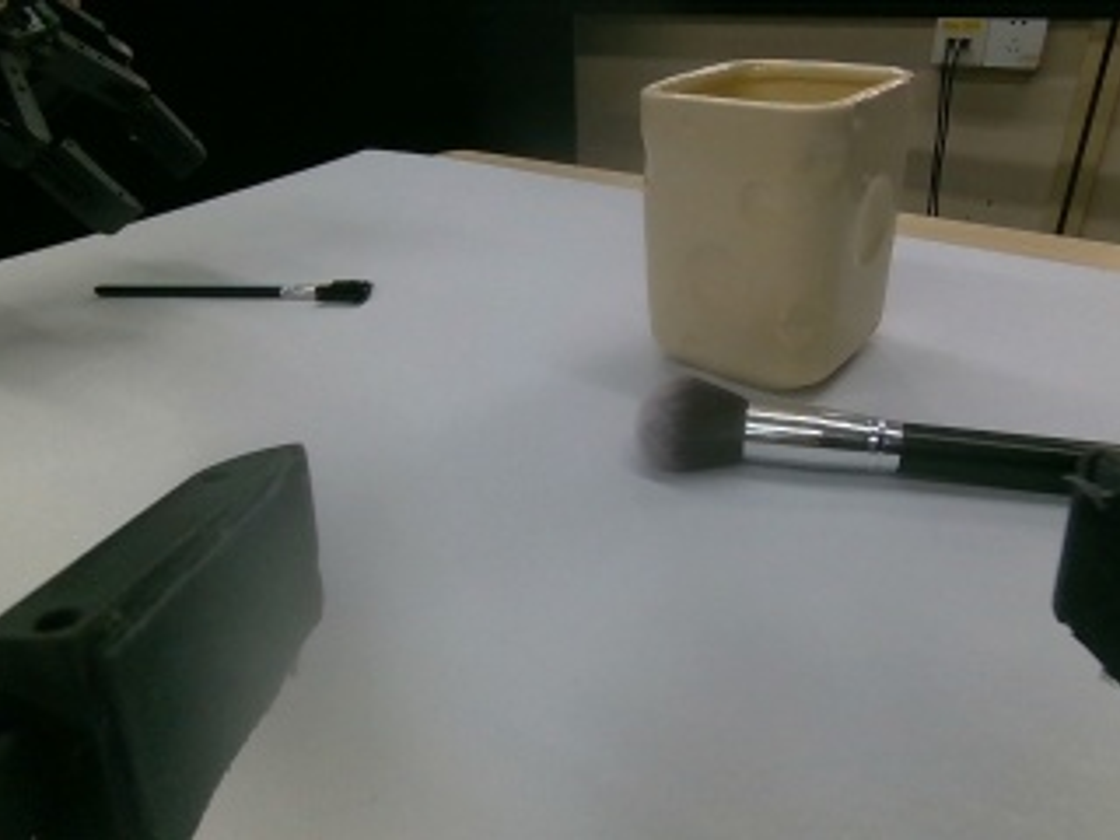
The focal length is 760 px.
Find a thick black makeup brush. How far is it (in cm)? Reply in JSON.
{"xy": [705, 428], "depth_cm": 25.2}
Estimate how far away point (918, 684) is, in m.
0.183
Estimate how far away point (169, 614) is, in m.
0.061
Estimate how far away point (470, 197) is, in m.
0.550
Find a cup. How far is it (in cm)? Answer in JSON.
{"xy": [771, 134], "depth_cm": 24.3}
